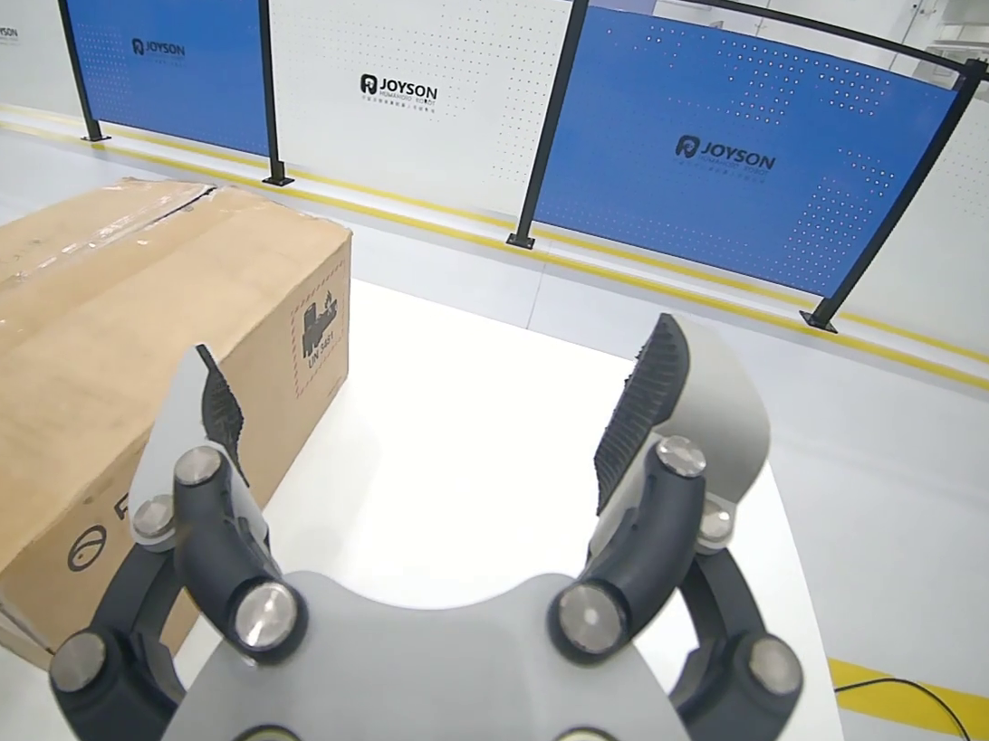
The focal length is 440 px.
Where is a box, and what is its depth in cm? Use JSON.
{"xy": [30, 348], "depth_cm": 21.9}
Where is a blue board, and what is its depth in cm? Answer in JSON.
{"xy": [763, 159], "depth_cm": 177.8}
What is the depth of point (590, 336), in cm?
164.6
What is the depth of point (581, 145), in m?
2.000
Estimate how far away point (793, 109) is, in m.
1.653
